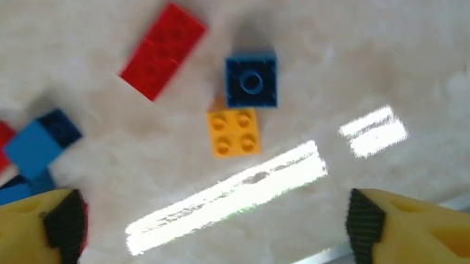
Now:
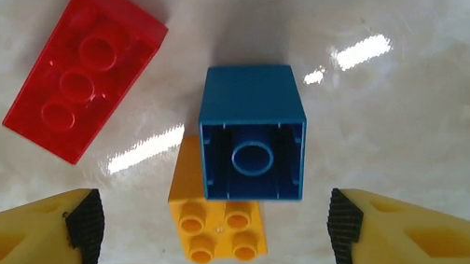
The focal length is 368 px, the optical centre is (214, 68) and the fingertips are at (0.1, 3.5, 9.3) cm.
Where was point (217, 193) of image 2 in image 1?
[233, 103]
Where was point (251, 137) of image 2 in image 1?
[251, 69]
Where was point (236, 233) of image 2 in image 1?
[243, 136]
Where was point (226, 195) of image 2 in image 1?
[237, 105]
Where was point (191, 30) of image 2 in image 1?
[222, 31]
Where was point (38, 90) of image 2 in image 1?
[142, 56]
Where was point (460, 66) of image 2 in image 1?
[370, 53]
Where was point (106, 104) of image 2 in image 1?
[176, 64]
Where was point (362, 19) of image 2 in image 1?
[312, 26]
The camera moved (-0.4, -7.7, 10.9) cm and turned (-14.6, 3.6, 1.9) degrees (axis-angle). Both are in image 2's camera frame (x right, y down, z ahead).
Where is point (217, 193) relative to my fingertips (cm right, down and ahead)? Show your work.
Same point in image 1: (233, 103)
Lens distortion: small
With the camera's turn undone = (233, 103) rotated by (14.6, -3.6, -1.9) degrees = (209, 8)
Shift in y = 8 − 193 = -185 px
Pixels from centre = 8 − 68 = -60 px
Depth = (focal length × move down − pixels from centre × move ahead) ÷ shift = (368 × (-7.7) − (-60) × 10.9) ÷ (-185) = (-2833.6 − (-654)) ÷ (-185) = -2179.6 ÷ (-185) = 11.8 cm
Right of the camera = (x − centre x) × depth ÷ focal length = (217 − 214) × 11.8 ÷ 368 = 0.1 cm
Down from the camera = (y − centre y) × depth ÷ focal length = (193 − 68) × 11.8 ÷ 368 = 4.0 cm
Offset = (right, down, depth) − fingertips = (0.1, 4.0, 11.8) − (0.1, 3.5, 9.3) = (0.0, 0.5, 2.5) cm
Between the fingers? no
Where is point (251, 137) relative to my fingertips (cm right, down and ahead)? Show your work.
Same point in image 1: (251, 69)
Lens distortion: small
With the camera's turn undone = (251, 69) rotated by (14.6, -3.6, -1.9) degrees = (227, -27)
Shift in y = -27 − 137 = -164 px
Pixels from centre = -27 − 68 = -95 px
Depth = (focal length × move down − pixels from centre × move ahead) ÷ shift = (368 × (-7.7) − (-95) × 10.9) ÷ (-164) = (-2833.6 − (-1035.5)) ÷ (-164) = -1798.1 ÷ (-164) = 11.0 cm
Right of the camera = (x − centre x) × depth ÷ focal length = (251 − 214) × 11.0 ÷ 368 = 1.1 cm
Down from the camera = (y − centre y) × depth ÷ focal length = (137 − 68) × 11.0 ÷ 368 = 2.1 cm
Offset = (right, down, depth) − fingertips = (1.1, 2.1, 11.0) − (0.1, 3.5, 9.3) = (1.0, -1.4, 1.7) cm
Between the fingers? no
